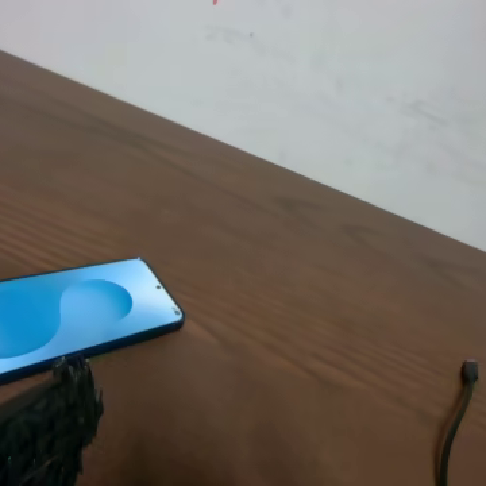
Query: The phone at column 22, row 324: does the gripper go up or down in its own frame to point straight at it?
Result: Down.
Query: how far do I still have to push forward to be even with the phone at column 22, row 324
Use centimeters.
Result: About 14.4 cm.
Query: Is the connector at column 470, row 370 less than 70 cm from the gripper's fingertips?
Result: Yes.
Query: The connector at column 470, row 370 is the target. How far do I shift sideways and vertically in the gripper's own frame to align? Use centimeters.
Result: Right by 15.0 cm, then down by 20.3 cm.
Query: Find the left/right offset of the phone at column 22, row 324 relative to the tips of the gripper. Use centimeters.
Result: Left by 16.9 cm.
